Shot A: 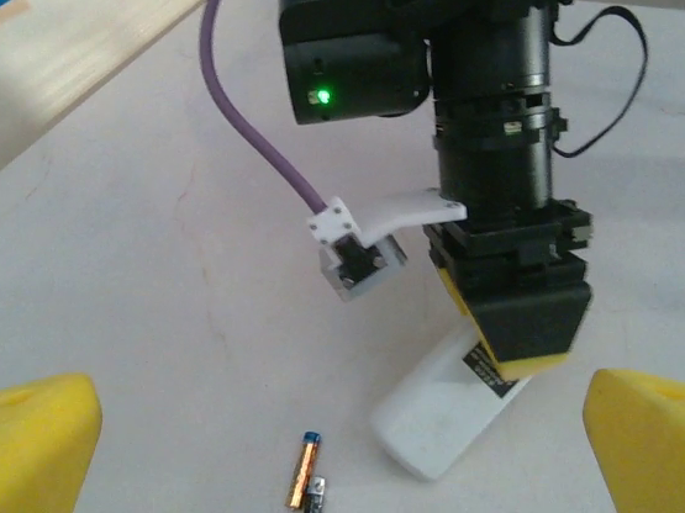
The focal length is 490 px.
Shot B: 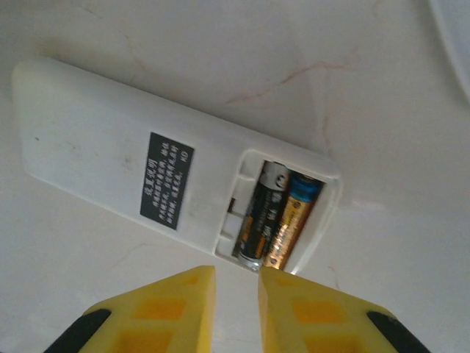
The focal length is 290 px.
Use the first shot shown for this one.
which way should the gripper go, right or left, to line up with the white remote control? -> Right
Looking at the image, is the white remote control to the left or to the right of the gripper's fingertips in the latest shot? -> Left
